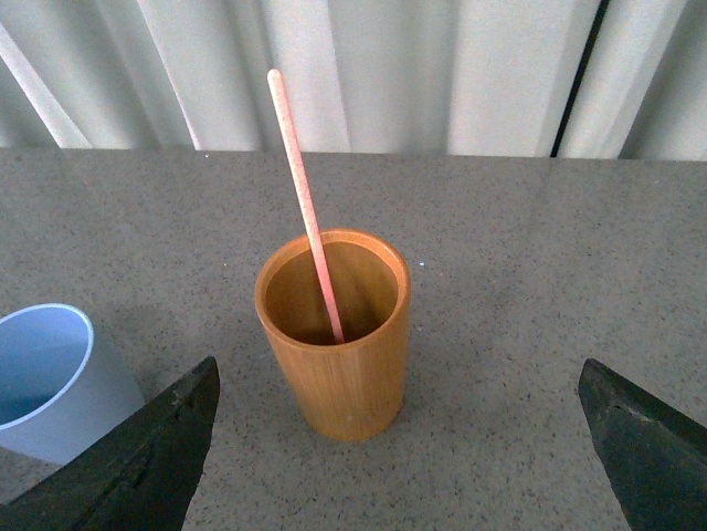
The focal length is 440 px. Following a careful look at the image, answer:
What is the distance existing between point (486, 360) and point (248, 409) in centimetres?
18.0

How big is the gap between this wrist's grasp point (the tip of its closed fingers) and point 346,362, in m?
0.110

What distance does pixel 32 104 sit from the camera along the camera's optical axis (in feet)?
1.818

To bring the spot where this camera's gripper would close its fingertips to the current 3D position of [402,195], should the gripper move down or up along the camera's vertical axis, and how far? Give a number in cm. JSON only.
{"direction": "up", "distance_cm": 10.2}

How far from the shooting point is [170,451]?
0.254 ft

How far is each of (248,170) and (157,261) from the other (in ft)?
0.499

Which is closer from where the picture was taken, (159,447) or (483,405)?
(159,447)

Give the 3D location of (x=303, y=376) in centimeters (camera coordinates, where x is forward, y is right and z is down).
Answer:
(22.5, -2.6, 5.4)

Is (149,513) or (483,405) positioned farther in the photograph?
(483,405)

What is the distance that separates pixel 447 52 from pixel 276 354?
370 millimetres

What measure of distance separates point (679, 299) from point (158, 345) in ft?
1.409

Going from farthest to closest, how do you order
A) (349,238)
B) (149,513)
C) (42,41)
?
(42,41) > (349,238) > (149,513)

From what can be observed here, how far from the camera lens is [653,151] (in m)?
0.497

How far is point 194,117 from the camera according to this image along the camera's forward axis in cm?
50.9

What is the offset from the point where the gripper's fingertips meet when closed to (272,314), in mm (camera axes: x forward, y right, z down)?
(130, -51, 0)

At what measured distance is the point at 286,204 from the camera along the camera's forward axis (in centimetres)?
46.6

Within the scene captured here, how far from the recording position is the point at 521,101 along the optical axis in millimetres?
448

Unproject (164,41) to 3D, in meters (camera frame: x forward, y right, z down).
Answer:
(0.437, -0.191, -0.230)

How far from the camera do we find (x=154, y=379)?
1.115ft

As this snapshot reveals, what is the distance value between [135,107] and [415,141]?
1.179ft

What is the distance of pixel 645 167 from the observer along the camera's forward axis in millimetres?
468

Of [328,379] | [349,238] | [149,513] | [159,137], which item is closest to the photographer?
[149,513]

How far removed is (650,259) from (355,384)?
0.315 meters

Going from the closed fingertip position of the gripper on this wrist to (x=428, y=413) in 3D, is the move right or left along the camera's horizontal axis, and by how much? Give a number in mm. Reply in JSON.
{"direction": "right", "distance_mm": 44}

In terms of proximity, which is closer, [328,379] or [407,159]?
[328,379]

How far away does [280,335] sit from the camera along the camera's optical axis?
20.6cm

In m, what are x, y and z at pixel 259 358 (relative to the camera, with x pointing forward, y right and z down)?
(0.344, -0.075, 0.069)
